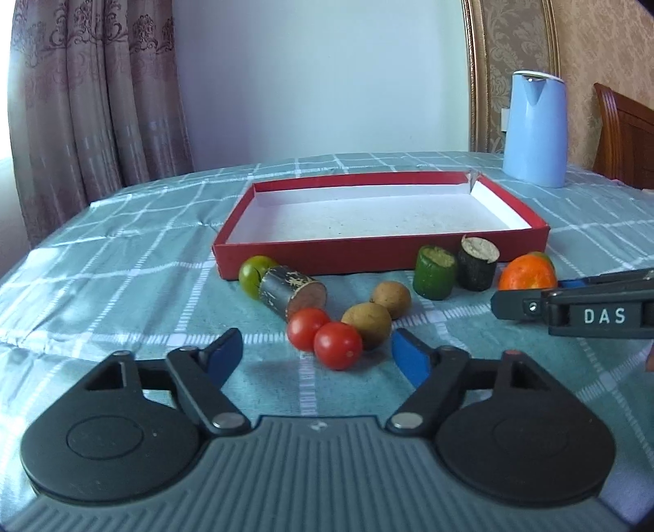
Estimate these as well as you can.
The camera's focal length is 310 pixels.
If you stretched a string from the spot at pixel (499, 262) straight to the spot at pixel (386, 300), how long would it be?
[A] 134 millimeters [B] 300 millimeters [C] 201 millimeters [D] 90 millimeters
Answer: [A] 134 millimeters
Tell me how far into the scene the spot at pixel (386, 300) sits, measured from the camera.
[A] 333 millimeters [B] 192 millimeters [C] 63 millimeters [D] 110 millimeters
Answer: [B] 192 millimeters
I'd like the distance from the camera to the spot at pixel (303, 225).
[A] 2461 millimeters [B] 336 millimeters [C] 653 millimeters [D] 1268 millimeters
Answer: [B] 336 millimeters
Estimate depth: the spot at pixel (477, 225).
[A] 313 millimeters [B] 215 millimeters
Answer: [A] 313 millimeters
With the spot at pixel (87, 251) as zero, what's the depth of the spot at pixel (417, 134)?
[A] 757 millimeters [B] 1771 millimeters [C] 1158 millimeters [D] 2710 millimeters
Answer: [A] 757 millimeters
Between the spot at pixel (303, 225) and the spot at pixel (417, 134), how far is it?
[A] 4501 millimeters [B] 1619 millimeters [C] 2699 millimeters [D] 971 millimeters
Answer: [D] 971 millimeters
